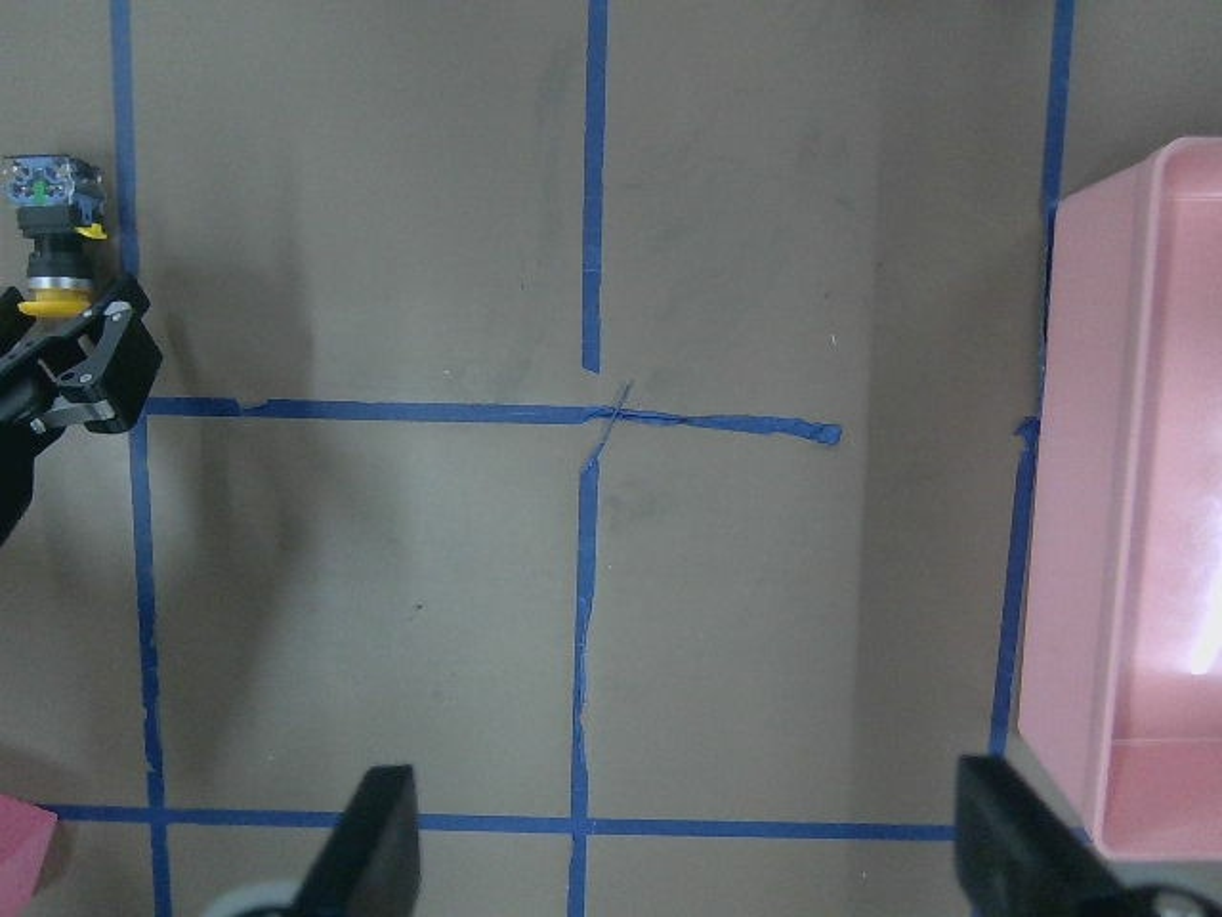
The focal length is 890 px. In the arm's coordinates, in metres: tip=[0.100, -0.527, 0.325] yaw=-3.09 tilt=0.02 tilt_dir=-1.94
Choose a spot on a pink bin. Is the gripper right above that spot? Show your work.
Pink bin: at (1127, 291)
Where the gripper would land: (637, 517)
Error right in the picture ≈ 0.212 m
Error up in the picture ≈ 0.106 m
Picture right, in the arm's axes = (cos(yaw), sin(yaw)) = (cos(-3.09), sin(-3.09)) = (-0.999, -0.052)
Picture up, in the arm's axes = (-sin(yaw), cos(yaw)) = (0.052, -0.999)
Move = error right · picture right + error up · picture up = 0.212 · (-0.999, -0.052) + 0.106 · (0.052, -0.999) = (-0.206, -0.117) m
New position = tip + move = (0.100, -0.527) + (-0.206, -0.117) = (-0.106, -0.644) m
Distance to move = √((-0.206)² + (-0.117)²) = 0.237 m
Lined up (within 0.02 m)? 0.237 ≥ 0.02, so no
